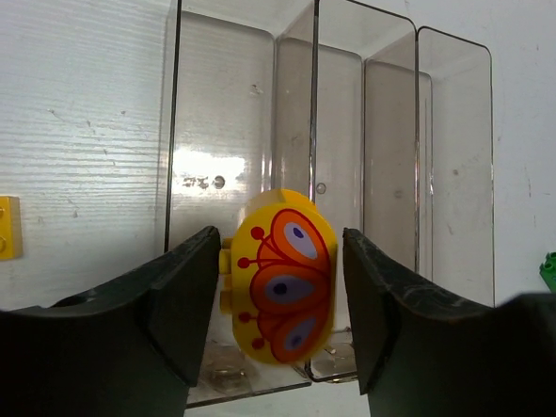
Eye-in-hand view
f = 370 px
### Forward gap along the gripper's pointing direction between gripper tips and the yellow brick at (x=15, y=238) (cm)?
About 1.9cm.

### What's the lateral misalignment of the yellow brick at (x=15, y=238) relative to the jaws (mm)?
Something like 139mm to the left.

